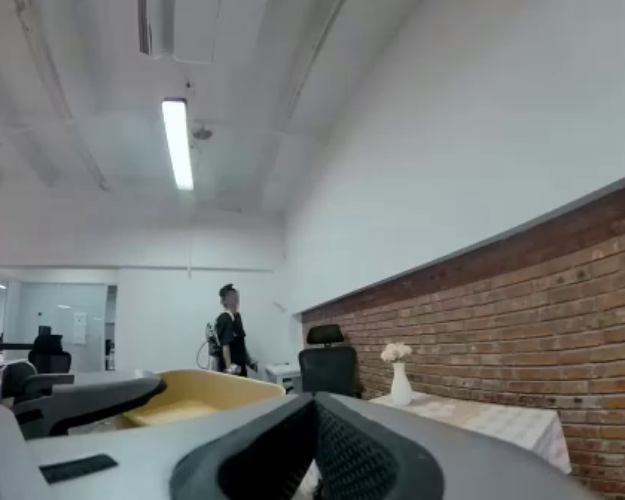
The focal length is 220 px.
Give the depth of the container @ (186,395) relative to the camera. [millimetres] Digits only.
196
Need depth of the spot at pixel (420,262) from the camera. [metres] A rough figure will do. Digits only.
1.15
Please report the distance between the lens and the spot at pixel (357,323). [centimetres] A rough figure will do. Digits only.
189
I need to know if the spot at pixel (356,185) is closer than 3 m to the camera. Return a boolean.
True
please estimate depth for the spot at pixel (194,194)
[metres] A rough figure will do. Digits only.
3.18
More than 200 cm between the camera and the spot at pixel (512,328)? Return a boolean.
False
